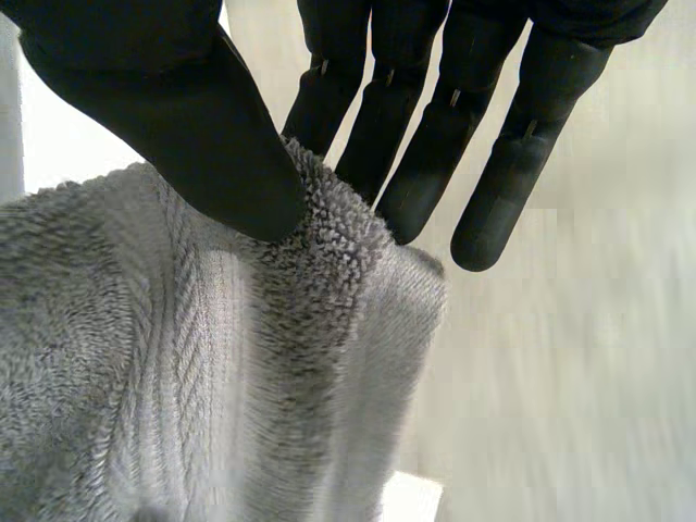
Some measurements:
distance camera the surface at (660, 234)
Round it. Approximately 54 cm.
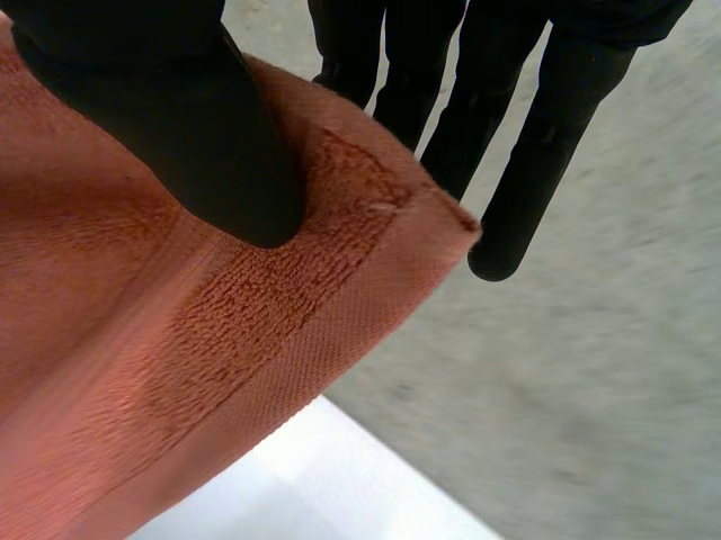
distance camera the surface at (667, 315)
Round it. Approximately 45 cm.
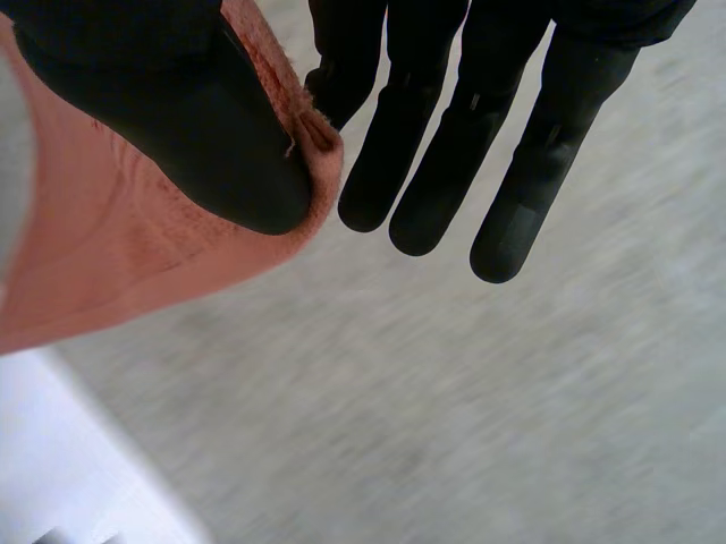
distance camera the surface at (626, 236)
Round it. Approximately 59 cm.
